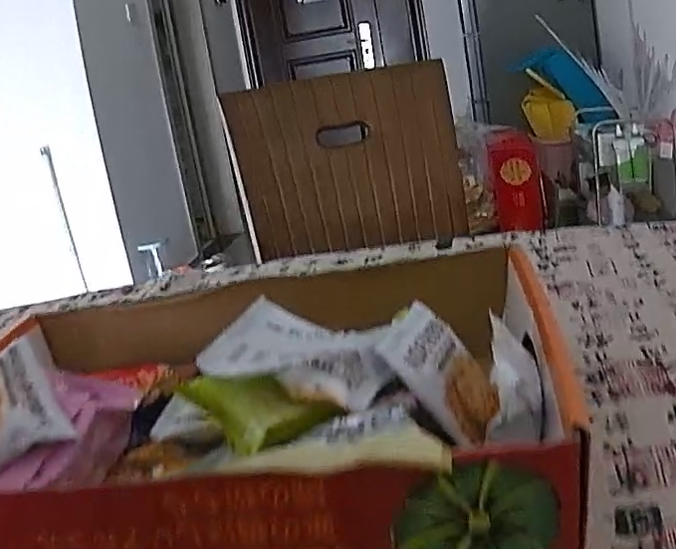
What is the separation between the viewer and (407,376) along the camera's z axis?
0.307 metres

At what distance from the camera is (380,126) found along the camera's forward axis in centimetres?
128.2

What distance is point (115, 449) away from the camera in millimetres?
339

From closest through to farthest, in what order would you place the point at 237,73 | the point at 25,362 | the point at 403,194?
the point at 25,362, the point at 403,194, the point at 237,73

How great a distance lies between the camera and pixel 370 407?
290mm

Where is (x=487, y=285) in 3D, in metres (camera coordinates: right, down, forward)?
(0.090, 0.006, 0.447)

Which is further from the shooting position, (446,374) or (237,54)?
(237,54)

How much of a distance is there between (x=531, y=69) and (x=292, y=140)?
175.9 centimetres

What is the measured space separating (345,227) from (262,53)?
3.789 metres

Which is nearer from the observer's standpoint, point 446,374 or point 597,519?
point 597,519

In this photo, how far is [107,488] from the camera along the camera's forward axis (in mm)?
250

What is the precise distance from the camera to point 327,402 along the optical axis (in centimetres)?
30.2

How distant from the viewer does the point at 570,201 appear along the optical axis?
7.112 ft

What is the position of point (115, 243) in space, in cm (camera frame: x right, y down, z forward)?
(-90.5, -14.6, 295.2)

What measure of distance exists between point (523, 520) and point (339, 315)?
0.791 ft

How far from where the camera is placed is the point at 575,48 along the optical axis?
2.906 metres

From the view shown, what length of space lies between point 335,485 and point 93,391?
15.0cm

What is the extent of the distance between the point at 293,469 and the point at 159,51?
3.696 metres

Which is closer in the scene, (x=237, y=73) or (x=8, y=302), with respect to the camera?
(x=8, y=302)

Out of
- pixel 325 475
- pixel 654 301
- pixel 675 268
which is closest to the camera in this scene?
pixel 325 475

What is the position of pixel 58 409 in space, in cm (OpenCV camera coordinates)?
(-12.6, 5.6, 31.2)

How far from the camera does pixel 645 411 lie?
364 mm

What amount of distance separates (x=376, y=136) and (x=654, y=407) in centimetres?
96.9
